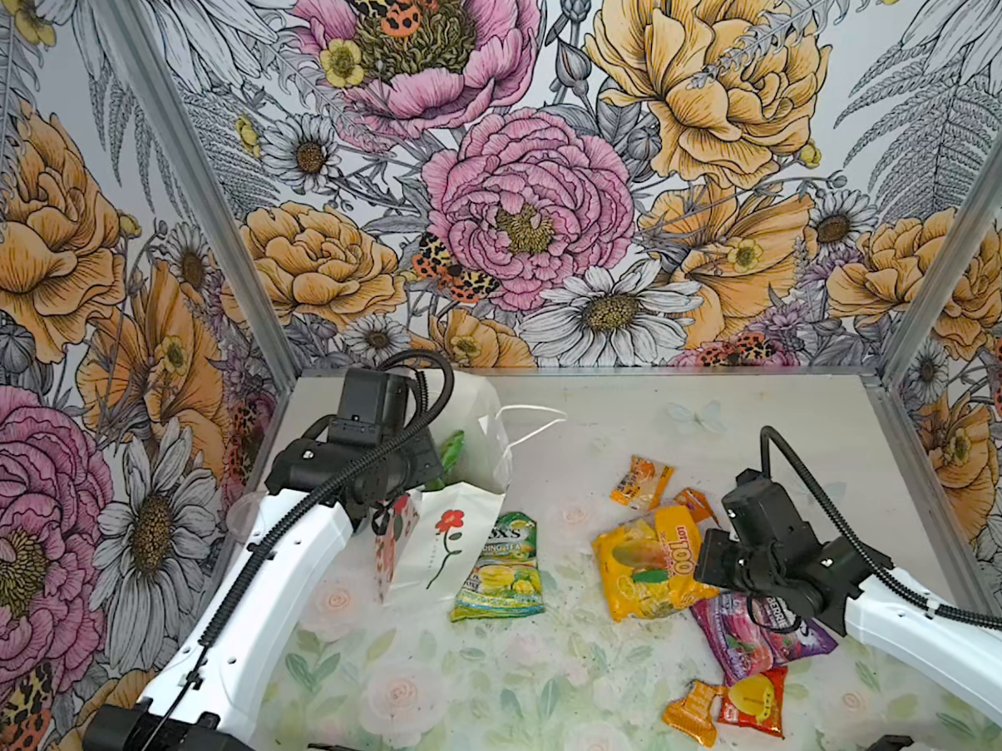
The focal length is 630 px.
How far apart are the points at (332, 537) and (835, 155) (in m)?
0.891
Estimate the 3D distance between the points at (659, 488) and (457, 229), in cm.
53.8
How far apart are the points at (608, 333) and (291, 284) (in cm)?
57.3
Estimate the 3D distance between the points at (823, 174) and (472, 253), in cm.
56.9
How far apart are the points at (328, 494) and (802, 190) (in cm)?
85.8
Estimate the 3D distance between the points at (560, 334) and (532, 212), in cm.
25.8
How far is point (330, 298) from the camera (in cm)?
113.0
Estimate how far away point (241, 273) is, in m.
1.051
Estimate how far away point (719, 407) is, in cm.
118.8
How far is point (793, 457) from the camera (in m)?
0.600
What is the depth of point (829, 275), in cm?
111.4
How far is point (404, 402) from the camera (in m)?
0.623
